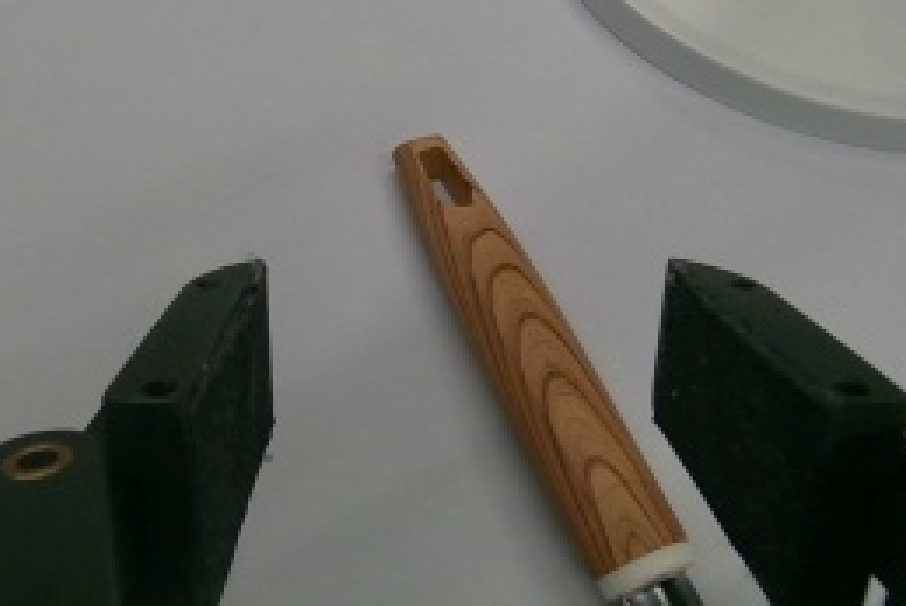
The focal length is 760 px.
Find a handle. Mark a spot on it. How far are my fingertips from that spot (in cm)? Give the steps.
Where the fingertips would meet: pixel (449, 324), depth: about 11.4 cm
Handle: pixel (550, 394), depth: about 15.9 cm
Forward = object depth - fingertip depth = 15.9 - 11.4 = 4.5 cm
Right of the fingertips: about 2.5 cm
Down from the fingertips: about 1.8 cm
Distance = sqrt(forward^2 + right^2 + down^2) = sqrt(4.5^2 + 2.5^2 + 1.8^2) = 5.5 cm
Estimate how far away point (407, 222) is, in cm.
20.3
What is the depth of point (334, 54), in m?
0.236
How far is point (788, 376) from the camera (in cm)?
7.6
